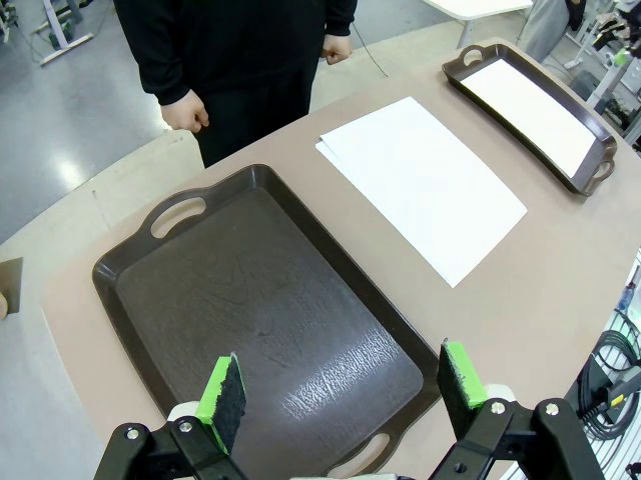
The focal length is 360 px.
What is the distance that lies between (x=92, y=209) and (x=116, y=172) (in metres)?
0.22

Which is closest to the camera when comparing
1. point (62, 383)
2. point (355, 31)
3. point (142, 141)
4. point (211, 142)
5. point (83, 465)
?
point (211, 142)

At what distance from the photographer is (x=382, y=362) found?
415 millimetres

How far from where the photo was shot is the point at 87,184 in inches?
59.39

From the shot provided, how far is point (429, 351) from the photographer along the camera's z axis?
0.41 metres

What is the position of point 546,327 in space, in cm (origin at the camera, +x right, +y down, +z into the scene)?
(33.1, 12.0, 44.8)

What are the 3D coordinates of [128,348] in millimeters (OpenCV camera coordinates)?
(-230, 124, 380)

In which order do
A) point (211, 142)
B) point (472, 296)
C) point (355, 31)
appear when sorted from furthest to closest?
point (355, 31), point (211, 142), point (472, 296)

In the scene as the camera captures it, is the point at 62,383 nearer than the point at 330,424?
No

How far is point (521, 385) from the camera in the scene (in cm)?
41.4

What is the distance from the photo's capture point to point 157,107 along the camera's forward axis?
171.5cm

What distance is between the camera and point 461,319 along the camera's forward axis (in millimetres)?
448

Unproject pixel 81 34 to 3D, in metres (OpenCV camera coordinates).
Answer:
(-1.910, -1.692, 2.070)

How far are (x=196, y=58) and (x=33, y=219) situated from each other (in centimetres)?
151.4

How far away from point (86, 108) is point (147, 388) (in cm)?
205.5

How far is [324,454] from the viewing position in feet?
1.21

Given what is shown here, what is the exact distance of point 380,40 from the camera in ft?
6.75

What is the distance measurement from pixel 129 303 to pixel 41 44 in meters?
3.23

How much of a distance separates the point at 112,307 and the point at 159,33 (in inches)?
16.99

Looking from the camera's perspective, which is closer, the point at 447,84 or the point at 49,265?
the point at 447,84

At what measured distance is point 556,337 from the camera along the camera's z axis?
17.40 inches

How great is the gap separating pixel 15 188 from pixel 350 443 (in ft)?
6.97

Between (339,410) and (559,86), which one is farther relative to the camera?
(559,86)
